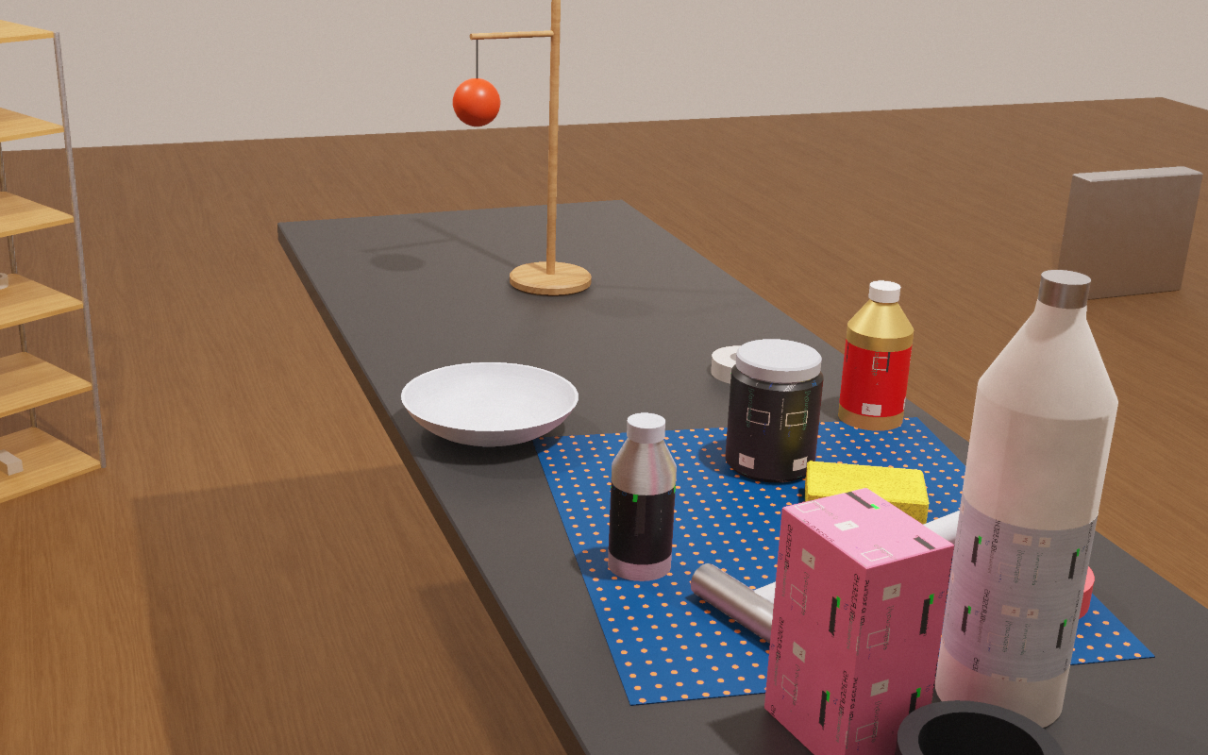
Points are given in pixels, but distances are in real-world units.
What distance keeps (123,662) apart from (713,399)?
1.172m

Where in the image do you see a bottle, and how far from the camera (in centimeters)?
(642, 502), 111.6 centimeters

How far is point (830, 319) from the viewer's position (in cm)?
375.9

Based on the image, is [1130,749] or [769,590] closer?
[1130,749]

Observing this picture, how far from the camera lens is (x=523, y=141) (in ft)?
18.310

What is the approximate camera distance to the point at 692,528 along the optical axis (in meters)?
1.230

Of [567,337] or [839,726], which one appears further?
[567,337]

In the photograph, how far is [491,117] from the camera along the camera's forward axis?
168.4cm

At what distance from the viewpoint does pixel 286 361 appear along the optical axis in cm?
335.2

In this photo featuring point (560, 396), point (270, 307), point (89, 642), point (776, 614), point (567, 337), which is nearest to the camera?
point (776, 614)

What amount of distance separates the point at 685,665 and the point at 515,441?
368mm

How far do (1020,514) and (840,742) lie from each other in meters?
0.186

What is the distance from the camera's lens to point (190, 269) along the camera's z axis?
13.014ft

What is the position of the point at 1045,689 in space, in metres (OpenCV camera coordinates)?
(0.298, 0.211, 0.964)

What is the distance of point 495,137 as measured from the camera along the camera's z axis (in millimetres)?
5626

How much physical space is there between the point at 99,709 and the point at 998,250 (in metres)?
3.161

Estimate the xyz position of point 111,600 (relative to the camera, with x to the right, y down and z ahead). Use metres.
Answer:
(-0.811, 0.368, 2.350)

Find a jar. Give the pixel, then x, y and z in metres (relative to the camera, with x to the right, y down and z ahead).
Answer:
(774, 410), at (0.153, 0.029, 1.283)

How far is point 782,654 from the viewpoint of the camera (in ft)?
3.134
